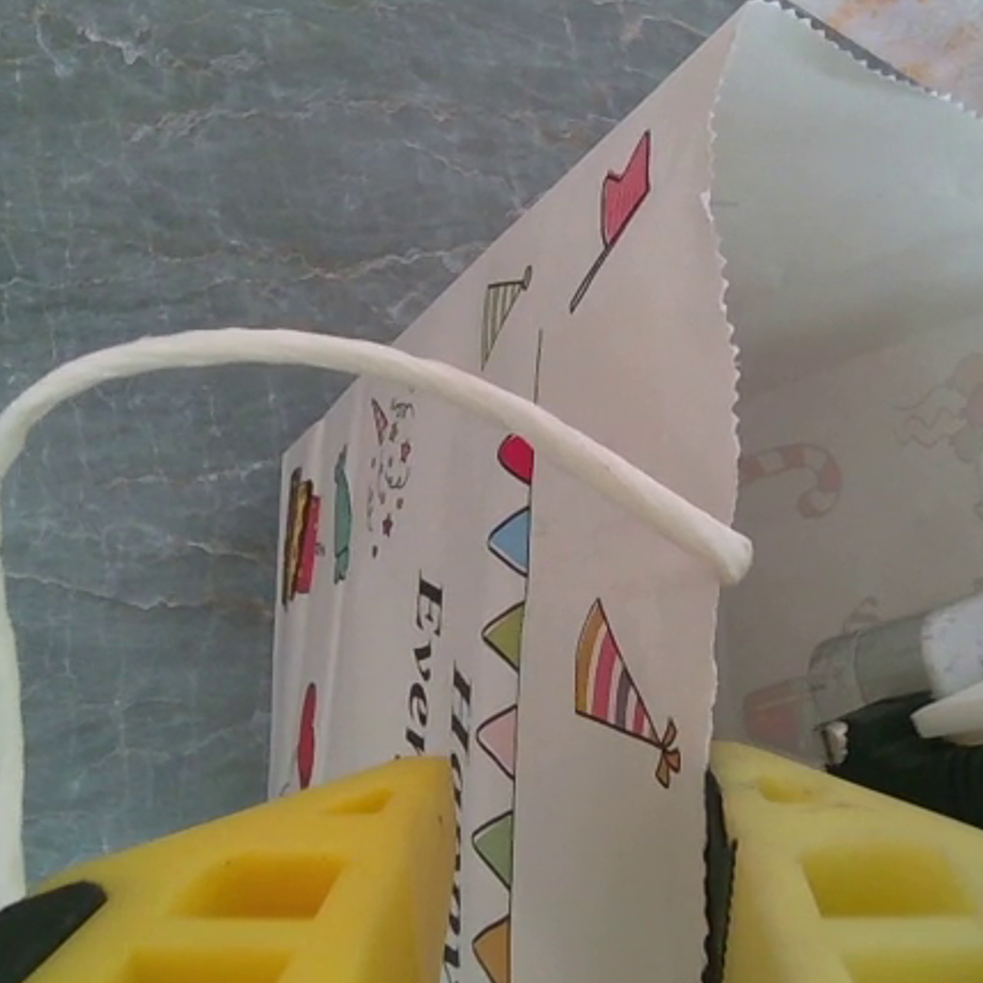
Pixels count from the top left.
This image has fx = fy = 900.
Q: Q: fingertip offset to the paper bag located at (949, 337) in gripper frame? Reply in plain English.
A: You'd move 8.2 centimeters right, 1.1 centimeters up and 11.9 centimeters forward.
